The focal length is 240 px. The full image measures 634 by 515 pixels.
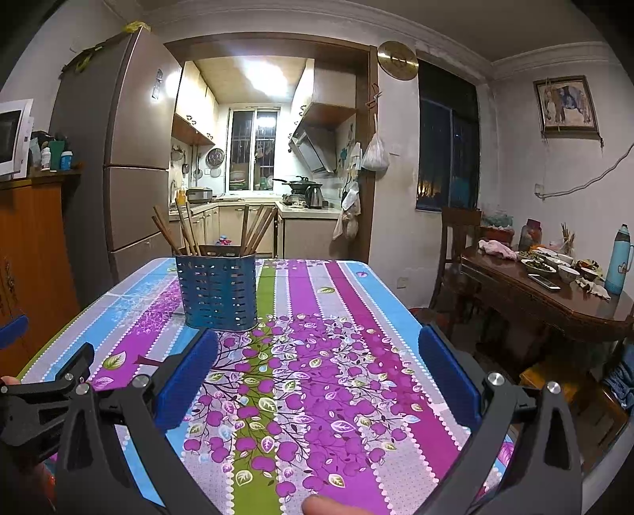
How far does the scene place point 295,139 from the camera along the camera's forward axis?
2.723 m

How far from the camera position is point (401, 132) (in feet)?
4.890

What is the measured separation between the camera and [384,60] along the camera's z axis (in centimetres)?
128.4

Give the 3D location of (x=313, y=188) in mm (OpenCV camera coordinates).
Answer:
(-48, -668, 2158)

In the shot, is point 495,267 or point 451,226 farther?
point 451,226

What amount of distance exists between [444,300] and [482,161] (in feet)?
4.561

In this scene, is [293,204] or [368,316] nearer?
[368,316]

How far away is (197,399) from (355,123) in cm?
198.4

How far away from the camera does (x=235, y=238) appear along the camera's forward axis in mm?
3159

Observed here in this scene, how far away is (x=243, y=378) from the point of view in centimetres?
30.5

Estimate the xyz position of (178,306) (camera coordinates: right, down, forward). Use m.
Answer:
(-0.311, 0.098, 0.472)

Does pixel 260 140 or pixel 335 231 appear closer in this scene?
pixel 335 231

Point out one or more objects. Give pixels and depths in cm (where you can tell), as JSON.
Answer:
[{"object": "blue flask", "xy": [618, 260]}, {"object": "dark wooden table", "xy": [555, 297]}, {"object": "chair", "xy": [459, 241], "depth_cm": 178.4}]

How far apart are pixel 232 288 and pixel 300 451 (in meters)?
0.274

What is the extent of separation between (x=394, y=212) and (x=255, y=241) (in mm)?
1443

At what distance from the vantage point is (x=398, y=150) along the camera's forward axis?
1523 millimetres

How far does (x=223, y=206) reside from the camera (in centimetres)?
301.5

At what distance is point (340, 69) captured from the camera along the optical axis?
1.510 meters
